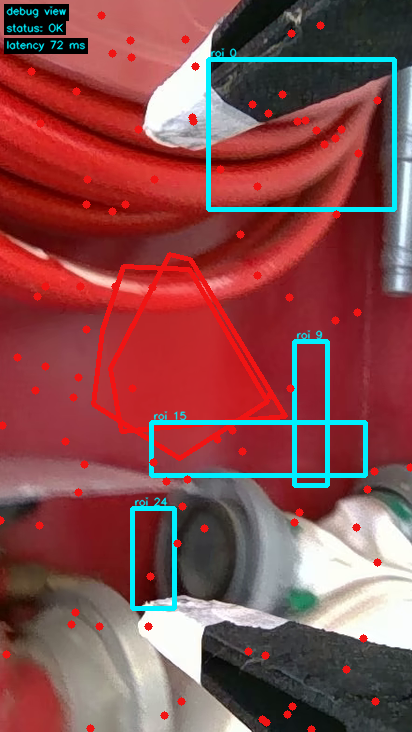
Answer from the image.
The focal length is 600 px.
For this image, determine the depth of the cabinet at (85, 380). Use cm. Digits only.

38.3

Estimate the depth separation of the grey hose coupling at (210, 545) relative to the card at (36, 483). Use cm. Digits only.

15.1

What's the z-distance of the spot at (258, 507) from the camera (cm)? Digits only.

34.8

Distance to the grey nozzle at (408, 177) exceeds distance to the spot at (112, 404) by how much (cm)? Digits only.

10.5

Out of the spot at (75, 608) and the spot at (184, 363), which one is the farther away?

spot at (184, 363)

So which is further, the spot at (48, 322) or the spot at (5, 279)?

spot at (48, 322)

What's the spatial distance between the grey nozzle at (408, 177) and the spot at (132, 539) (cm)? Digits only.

35.7

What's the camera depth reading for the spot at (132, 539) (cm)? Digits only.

39.5

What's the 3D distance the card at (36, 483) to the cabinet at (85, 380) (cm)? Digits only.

17.3

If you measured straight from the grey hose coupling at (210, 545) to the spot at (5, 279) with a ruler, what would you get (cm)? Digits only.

20.3

